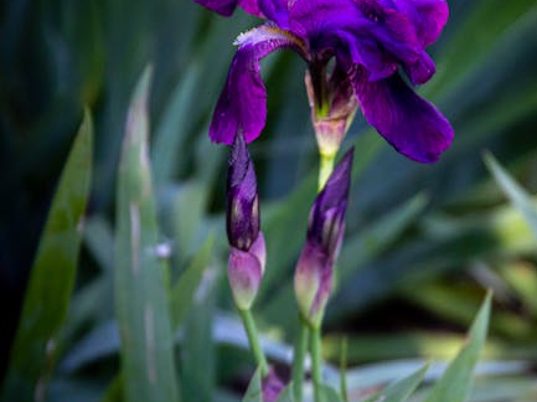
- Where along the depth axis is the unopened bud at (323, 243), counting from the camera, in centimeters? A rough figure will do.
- 49 centimeters
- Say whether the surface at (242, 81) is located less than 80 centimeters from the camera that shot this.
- Yep
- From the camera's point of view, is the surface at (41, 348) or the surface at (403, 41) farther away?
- The surface at (41, 348)
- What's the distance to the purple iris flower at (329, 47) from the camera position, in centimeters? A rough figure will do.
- 45 centimeters
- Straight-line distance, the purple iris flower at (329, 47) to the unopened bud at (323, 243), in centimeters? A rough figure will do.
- 7 centimeters
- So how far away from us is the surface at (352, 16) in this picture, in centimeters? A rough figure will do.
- 44 centimeters
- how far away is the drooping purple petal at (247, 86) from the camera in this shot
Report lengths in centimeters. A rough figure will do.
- 46 centimeters
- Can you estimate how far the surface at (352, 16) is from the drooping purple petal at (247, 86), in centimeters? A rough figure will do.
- 4 centimeters
